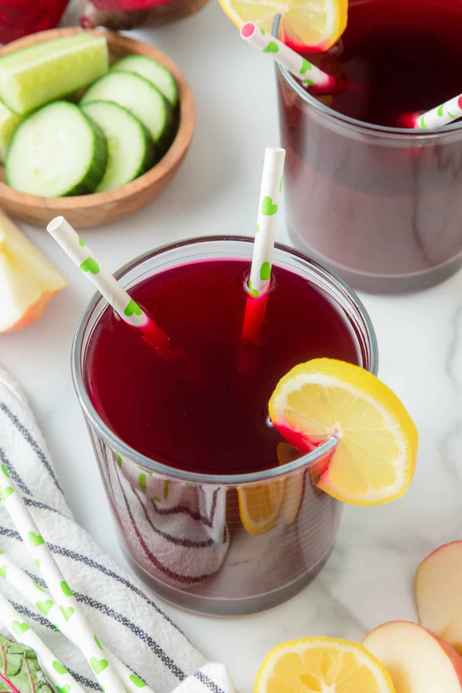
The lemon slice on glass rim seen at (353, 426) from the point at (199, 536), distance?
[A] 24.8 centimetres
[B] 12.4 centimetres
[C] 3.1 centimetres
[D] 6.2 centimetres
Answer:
D
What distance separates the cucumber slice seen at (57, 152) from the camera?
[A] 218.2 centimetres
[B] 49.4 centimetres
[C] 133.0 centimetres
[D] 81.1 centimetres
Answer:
B
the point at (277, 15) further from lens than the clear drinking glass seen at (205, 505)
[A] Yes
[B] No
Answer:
A
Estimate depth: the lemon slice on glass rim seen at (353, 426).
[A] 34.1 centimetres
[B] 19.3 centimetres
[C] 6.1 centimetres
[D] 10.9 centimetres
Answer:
A
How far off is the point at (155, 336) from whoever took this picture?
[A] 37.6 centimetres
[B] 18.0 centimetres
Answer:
A
